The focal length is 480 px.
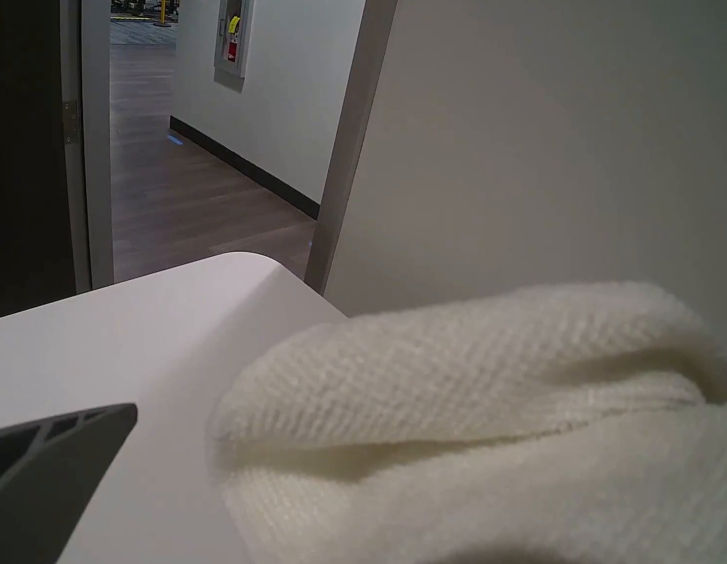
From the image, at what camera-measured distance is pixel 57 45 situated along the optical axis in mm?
949

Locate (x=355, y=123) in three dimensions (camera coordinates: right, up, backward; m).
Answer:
(-0.005, 0.170, -0.514)

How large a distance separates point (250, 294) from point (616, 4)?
1.255 ft

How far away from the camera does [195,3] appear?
9.989ft

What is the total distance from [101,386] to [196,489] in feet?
0.36

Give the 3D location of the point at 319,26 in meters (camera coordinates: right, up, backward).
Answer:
(-0.205, 1.334, -2.413)

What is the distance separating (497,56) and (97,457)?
1.366ft

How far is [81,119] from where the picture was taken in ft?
3.62

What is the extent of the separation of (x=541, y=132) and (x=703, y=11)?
0.472 feet

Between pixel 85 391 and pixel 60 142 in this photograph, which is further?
pixel 60 142

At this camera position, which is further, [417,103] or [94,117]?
[94,117]

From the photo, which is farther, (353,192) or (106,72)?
(106,72)

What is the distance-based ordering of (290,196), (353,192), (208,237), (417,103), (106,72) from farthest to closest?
(290,196), (208,237), (106,72), (353,192), (417,103)

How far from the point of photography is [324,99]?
254.1 cm

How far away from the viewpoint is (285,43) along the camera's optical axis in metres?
2.60

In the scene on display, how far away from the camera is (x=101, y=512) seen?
0.25 meters

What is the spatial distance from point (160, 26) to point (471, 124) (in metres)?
5.30

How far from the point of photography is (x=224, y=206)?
109.35 inches

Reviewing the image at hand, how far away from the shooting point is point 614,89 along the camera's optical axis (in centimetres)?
34.7

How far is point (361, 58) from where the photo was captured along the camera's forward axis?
0.49 metres

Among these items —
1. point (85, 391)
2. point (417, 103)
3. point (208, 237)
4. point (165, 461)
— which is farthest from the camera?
point (208, 237)

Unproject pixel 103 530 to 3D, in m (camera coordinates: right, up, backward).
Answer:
(-0.144, -0.142, -0.241)

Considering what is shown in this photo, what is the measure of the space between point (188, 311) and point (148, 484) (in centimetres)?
17.4
